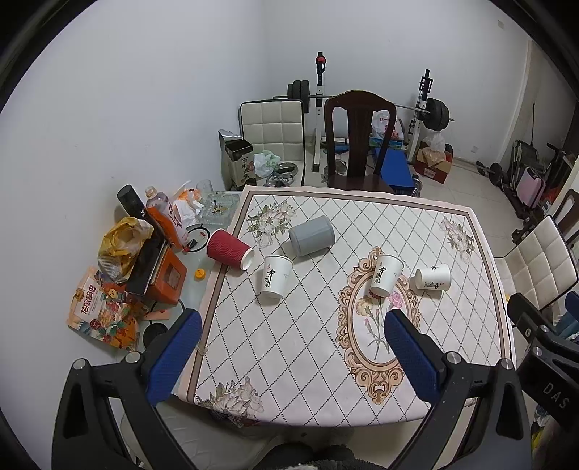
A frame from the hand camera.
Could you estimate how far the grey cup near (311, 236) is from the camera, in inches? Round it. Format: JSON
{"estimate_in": 22}

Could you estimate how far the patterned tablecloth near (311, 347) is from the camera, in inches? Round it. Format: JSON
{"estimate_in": 18}

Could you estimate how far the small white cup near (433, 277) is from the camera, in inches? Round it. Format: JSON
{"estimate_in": 19}

